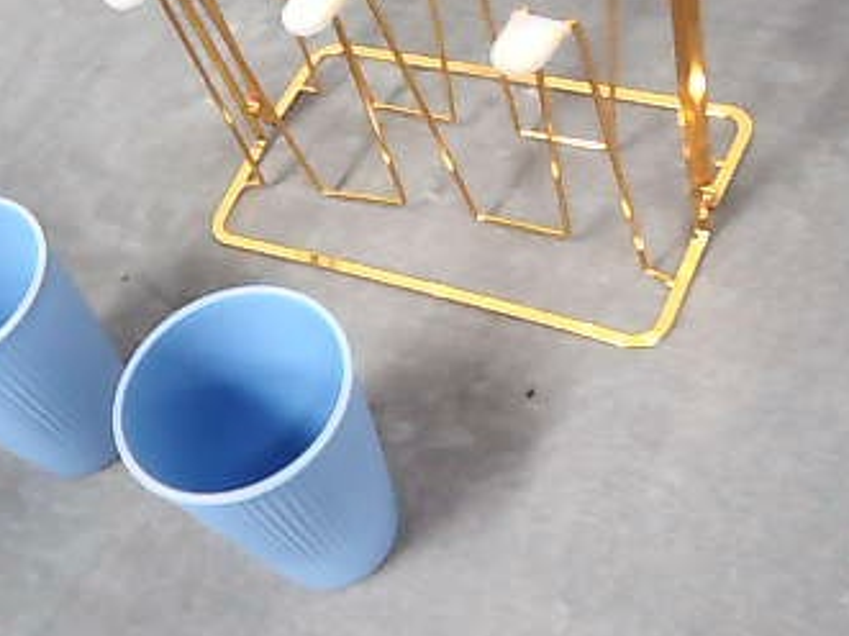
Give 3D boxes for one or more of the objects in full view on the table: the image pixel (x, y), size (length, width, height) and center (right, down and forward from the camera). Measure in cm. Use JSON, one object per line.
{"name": "blue plastic cup", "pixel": [247, 411], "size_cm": [8.3, 8.1, 10.2], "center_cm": [-5.3, 5.2, 41.9]}

